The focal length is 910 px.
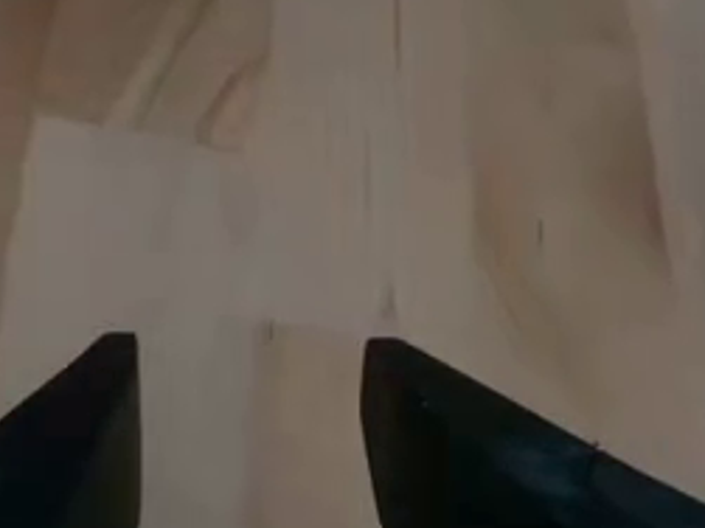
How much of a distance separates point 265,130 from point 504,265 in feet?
0.187

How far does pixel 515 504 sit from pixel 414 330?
0.111m

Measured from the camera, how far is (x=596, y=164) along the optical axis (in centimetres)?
21.9

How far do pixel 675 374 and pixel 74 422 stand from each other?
0.156m

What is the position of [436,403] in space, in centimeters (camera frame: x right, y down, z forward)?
(0.8, 1.3, 9.0)

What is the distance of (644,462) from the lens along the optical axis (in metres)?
0.193

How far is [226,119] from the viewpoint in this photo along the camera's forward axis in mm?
185

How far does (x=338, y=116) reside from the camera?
0.643 feet

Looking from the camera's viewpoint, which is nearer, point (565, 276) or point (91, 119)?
point (91, 119)

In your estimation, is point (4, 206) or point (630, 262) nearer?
point (4, 206)

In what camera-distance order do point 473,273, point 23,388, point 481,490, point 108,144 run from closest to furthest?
1. point 481,490
2. point 23,388
3. point 108,144
4. point 473,273

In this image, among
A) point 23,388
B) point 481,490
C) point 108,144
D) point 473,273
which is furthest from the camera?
point 473,273

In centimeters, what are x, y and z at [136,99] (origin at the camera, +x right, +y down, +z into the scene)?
(-4.4, -3.3, 17.9)

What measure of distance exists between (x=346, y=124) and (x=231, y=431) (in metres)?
0.072

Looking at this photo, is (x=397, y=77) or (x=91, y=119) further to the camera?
(x=397, y=77)

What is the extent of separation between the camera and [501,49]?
0.726 ft

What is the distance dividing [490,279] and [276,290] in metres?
0.047

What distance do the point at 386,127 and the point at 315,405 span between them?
0.065 meters

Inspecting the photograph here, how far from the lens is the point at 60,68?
175 mm

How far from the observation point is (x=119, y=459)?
0.268ft

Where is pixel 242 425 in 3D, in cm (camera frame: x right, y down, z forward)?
(-2.0, 2.9, 16.3)

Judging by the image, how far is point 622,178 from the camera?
0.722 feet

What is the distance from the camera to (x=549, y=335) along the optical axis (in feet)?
0.642
